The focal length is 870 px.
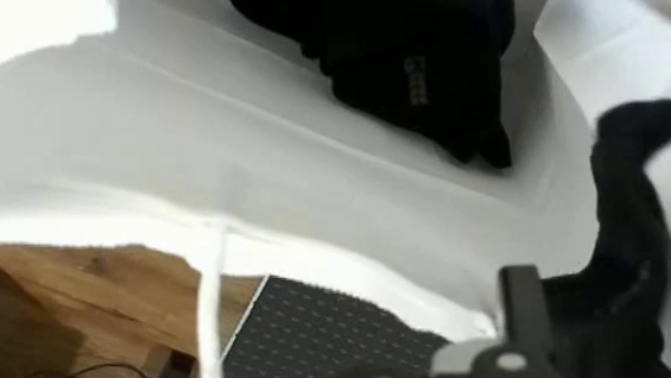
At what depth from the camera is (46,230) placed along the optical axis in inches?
7.52

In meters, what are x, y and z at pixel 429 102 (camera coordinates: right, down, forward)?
(0.048, -0.044, 0.446)

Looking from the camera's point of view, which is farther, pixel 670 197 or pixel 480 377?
pixel 670 197

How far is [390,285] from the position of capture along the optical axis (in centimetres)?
20.8

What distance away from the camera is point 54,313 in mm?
1580

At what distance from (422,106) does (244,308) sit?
1184mm

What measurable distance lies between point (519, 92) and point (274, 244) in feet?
0.928

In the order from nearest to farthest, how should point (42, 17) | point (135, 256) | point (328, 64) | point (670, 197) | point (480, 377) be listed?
point (480, 377) → point (42, 17) → point (670, 197) → point (328, 64) → point (135, 256)

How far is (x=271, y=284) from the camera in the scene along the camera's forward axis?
5.109ft

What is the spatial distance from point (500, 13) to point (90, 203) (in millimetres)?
306

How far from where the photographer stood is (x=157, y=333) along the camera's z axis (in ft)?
5.263

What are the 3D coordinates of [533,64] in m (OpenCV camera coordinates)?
(0.104, -0.065, 0.450)

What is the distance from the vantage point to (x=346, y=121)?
1.358 ft

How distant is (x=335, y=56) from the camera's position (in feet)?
1.432

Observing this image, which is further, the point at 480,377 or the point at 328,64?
the point at 328,64

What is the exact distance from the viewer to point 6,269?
5.069ft

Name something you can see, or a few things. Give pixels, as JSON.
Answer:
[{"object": "bag", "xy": [135, 124]}]

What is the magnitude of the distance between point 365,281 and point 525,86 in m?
0.272
